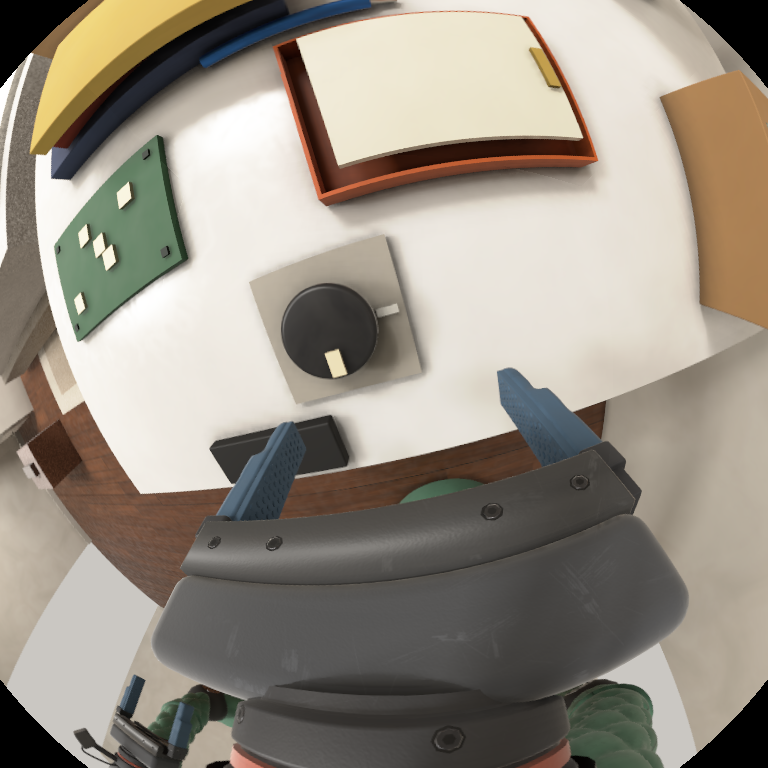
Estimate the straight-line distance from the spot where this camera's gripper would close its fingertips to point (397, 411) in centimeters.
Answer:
10.2

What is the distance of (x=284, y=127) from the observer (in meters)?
0.157

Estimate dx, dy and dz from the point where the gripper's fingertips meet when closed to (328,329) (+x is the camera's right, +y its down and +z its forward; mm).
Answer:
(-43, -52, 37)

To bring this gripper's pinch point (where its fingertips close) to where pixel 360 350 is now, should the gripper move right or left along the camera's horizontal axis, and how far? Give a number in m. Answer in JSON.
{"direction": "left", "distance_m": 0.022}

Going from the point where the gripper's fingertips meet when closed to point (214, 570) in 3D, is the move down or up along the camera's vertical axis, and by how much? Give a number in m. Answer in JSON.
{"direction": "down", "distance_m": 0.030}

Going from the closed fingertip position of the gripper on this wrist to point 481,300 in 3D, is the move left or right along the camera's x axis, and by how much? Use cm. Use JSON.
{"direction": "right", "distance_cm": 7.0}

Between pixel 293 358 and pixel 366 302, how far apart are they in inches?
2.53

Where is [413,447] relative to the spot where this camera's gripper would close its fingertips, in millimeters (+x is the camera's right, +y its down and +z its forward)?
(21, 44, 117)

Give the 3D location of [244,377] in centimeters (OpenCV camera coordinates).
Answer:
(-12.6, -0.6, 24.3)

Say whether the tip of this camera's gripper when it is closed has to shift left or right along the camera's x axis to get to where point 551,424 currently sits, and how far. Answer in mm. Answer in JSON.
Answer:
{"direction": "right", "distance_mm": 52}

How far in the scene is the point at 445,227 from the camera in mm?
192

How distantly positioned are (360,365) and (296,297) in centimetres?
6.4

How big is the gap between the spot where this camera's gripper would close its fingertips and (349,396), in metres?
0.103

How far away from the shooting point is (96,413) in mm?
269

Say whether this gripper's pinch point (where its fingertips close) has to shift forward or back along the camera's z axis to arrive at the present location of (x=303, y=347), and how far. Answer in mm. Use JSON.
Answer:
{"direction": "forward", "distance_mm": 43}

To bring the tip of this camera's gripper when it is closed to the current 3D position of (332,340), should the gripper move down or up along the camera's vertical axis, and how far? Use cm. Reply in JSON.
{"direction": "up", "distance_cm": 4.4}

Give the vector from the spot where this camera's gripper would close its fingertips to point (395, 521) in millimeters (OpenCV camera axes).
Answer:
(-4, 15, -93)

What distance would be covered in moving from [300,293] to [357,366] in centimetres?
6.3

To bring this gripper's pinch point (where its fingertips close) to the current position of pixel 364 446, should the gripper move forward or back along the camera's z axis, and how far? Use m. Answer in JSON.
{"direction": "forward", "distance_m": 0.117}

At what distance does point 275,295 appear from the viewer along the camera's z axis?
8.14 inches
